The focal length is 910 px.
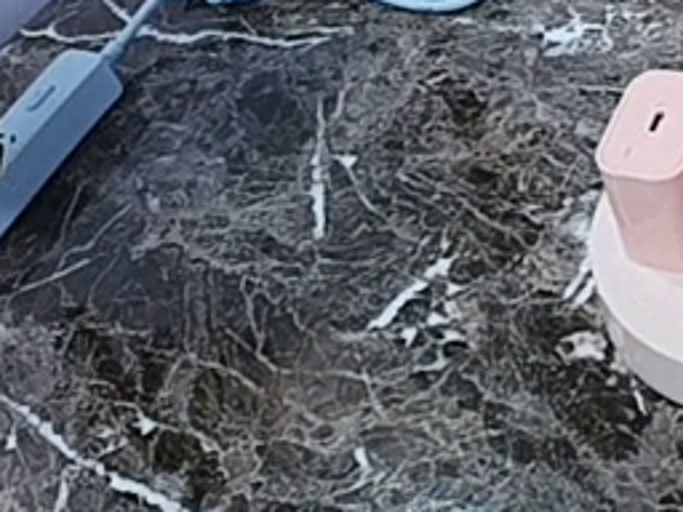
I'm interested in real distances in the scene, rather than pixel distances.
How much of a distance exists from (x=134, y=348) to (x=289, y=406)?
0.280 ft

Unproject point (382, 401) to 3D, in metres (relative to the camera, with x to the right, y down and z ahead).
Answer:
(0.014, 0.050, 0.311)

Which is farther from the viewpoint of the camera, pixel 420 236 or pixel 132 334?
pixel 132 334

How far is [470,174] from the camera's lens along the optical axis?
0.36 metres

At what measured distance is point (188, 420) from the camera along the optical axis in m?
0.34

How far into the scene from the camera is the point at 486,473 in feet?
0.91

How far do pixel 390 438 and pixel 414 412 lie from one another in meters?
0.01

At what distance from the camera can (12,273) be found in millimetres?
441

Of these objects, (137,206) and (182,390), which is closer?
(182,390)

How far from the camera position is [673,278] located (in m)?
0.26

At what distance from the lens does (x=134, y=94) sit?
495mm

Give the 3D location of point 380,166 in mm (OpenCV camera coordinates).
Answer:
(16, -37, 382)

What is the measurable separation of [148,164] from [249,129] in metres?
0.06

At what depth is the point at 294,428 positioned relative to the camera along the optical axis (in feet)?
1.04

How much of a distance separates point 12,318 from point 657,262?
0.983ft

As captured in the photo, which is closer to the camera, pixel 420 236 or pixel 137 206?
pixel 420 236

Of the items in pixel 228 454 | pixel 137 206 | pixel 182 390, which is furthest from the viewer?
pixel 137 206

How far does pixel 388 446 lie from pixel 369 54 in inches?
8.19

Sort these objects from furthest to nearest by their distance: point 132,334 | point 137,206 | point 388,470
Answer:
point 137,206 > point 132,334 > point 388,470

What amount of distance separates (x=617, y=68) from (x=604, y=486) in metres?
0.18

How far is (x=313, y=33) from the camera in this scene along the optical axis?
462mm

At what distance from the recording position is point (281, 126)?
424mm

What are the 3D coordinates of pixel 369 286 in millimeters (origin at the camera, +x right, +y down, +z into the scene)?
(11, 12, 345)
